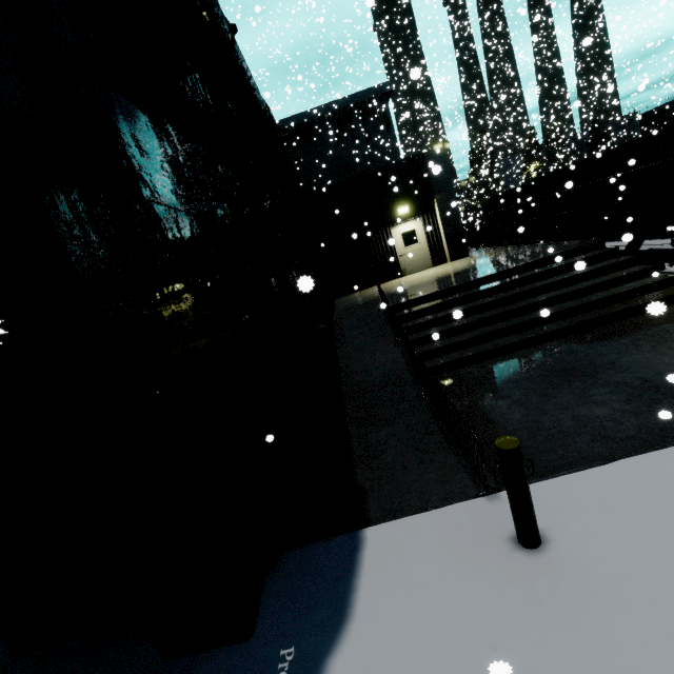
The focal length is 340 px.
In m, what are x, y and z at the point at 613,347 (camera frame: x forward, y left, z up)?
(6.75, -5.53, -0.20)

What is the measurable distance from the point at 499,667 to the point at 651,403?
448cm

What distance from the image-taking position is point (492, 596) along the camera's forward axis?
3.03 meters

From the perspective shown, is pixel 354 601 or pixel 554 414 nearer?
pixel 354 601

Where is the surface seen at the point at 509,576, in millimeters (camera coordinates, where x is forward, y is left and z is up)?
(3145, -1607, -2236)

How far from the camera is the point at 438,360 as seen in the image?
827 centimetres

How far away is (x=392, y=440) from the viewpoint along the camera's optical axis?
5.50 meters

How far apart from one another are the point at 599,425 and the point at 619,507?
1.62m

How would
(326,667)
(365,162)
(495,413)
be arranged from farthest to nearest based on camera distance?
(365,162)
(495,413)
(326,667)

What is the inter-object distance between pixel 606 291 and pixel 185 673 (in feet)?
35.4

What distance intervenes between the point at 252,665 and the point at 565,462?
4.15 meters

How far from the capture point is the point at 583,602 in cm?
277

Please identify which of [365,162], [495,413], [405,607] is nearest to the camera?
[405,607]

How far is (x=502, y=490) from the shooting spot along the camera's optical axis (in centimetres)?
422

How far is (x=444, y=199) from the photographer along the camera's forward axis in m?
15.5

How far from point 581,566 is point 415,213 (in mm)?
15142

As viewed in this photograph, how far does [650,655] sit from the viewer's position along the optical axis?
2.36m

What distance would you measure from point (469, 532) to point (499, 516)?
0.40 meters

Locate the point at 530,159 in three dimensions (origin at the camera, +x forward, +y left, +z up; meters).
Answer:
(70.44, -40.39, 37.09)

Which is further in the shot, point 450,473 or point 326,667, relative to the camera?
point 450,473

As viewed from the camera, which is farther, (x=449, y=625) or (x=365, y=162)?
(x=365, y=162)

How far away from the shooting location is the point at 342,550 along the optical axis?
159 inches

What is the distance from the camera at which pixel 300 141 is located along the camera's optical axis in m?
29.9
